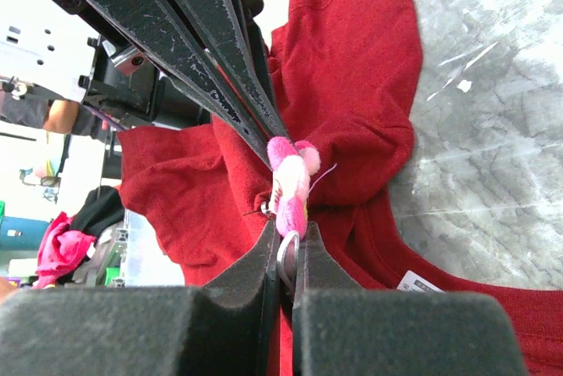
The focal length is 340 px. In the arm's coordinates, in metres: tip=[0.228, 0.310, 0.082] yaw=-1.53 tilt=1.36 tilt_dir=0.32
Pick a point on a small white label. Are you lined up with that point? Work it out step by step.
Small white label: at (414, 281)
Where the gripper would land if it went straight down: (383, 244)
Error right in the picture: about 0.015 m
Error up in the picture: about -0.020 m
Picture right, in the arm's axes = (cos(yaw), sin(yaw)) = (cos(-1.53), sin(-1.53)) = (0.041, -0.999)
Picture up, in the arm's axes = (-sin(yaw), cos(yaw)) = (0.999, 0.041)
Move = error right * picture right + error up * picture up = 0.015 * (0.041, -0.999) + (-0.020) * (0.999, 0.041) = (-0.019, -0.016) m
Goal = tip + move = (0.228, 0.310) + (-0.019, -0.016) = (0.209, 0.294) m
Distance to move = sqrt((-0.019)^2 + (-0.016)^2) = 0.025 m
Lined up (within 0.02 m)? 0.025 >= 0.02, so no
